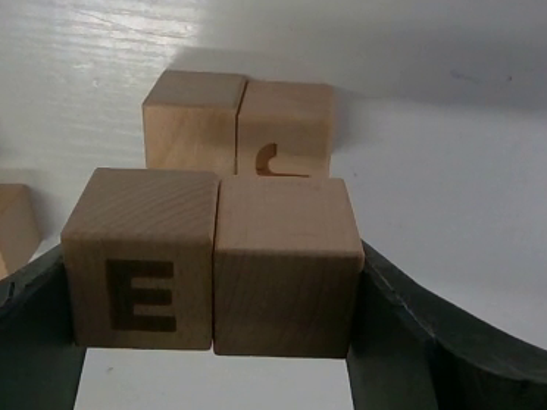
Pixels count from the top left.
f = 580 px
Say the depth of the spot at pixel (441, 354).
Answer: Approximately 78 mm.
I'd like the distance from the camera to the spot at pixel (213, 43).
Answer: I'd say 194 mm.
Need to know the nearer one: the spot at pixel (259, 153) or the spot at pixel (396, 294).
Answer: The spot at pixel (396, 294) is closer.
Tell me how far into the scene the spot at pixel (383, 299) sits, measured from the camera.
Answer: It's 104 mm away.
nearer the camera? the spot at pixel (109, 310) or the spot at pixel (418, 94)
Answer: Closer: the spot at pixel (109, 310)
